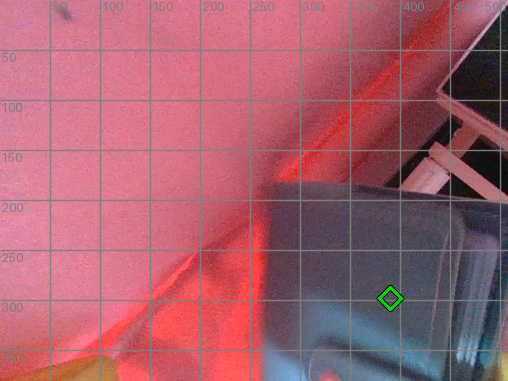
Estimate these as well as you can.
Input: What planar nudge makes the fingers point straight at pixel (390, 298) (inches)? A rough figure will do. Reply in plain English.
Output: Relative to where the gripper currently aims, pixel (390, 298) lies 1 inch to the right and 1 inch up.
